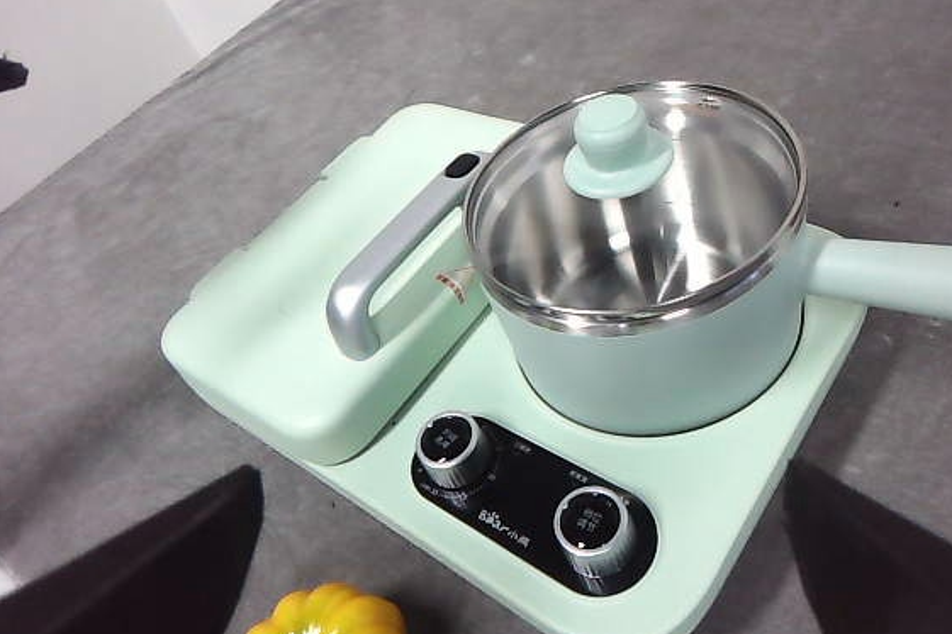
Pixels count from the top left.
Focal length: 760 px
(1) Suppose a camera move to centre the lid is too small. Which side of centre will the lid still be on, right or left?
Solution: Right
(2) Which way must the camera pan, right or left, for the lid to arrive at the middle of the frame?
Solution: Right
